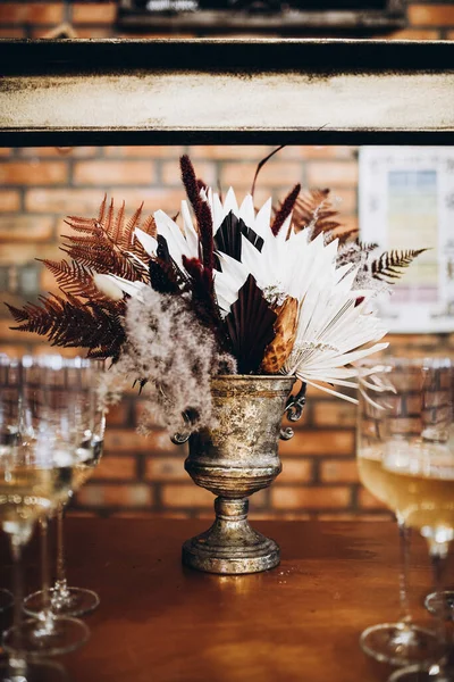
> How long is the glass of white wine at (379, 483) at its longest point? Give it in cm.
26.2 cm
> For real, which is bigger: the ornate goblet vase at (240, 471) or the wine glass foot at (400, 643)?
The ornate goblet vase
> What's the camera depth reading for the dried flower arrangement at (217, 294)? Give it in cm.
96.0 cm
